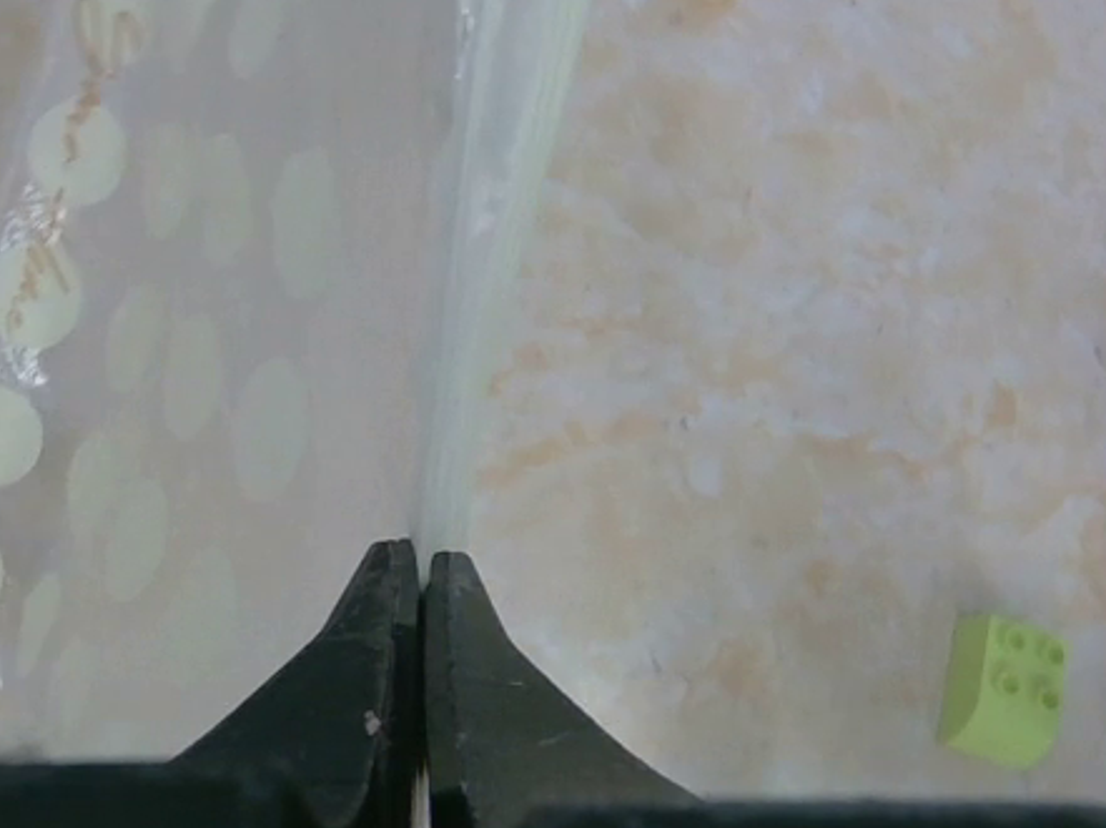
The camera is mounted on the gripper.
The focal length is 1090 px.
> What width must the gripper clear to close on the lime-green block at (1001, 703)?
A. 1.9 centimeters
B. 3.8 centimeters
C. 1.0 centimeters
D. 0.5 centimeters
B. 3.8 centimeters
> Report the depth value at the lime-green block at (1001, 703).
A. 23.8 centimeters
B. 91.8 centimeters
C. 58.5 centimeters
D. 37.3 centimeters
D. 37.3 centimeters
